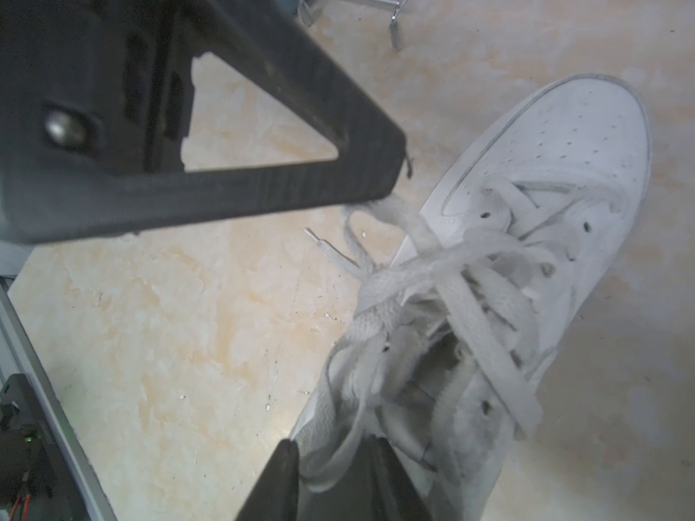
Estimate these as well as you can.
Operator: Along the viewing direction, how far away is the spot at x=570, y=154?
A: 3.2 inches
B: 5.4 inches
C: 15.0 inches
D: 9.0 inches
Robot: B: 5.4 inches
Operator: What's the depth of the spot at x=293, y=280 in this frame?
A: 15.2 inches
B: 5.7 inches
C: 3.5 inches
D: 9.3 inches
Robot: D: 9.3 inches
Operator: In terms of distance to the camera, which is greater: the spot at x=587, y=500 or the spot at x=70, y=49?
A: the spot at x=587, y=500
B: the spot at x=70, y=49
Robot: A: the spot at x=587, y=500
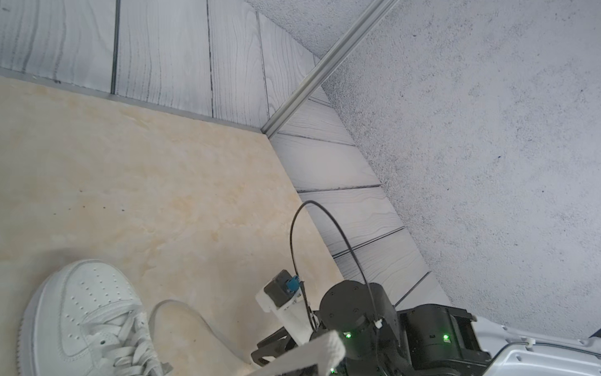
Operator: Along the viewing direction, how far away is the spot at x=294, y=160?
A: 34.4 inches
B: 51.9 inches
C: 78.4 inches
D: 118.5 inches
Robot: A: 34.4 inches
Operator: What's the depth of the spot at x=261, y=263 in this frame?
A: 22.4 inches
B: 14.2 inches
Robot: A: 22.4 inches
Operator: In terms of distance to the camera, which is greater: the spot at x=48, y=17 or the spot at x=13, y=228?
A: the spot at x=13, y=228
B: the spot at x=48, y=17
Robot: B: the spot at x=48, y=17
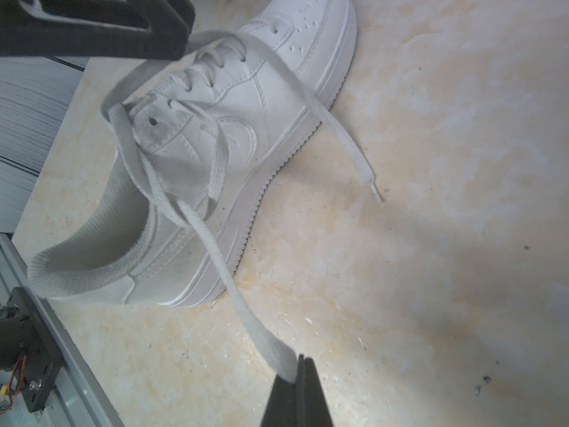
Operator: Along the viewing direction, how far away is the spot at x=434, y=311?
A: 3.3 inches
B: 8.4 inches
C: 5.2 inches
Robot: C: 5.2 inches
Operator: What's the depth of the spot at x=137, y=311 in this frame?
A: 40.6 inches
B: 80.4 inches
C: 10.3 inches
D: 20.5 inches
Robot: C: 10.3 inches
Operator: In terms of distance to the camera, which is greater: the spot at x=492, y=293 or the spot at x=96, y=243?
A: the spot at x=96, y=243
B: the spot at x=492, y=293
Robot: A: the spot at x=96, y=243
